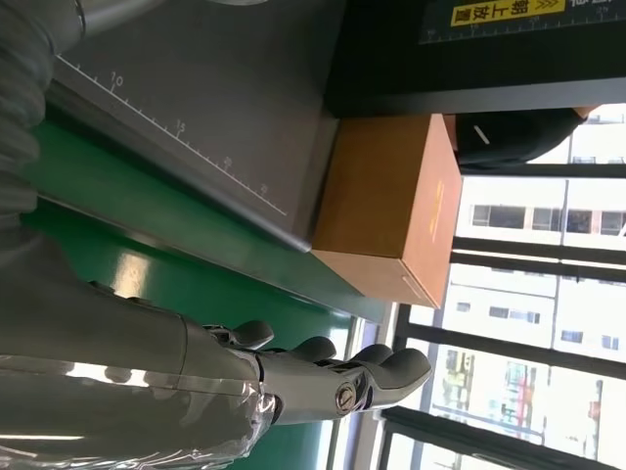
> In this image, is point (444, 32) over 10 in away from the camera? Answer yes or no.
yes
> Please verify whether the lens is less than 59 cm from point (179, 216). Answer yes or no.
yes
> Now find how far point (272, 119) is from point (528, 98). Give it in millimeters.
225 mm
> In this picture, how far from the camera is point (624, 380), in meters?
2.738 m
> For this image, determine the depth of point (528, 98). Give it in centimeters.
36.6 cm
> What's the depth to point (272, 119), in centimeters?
36.6 cm
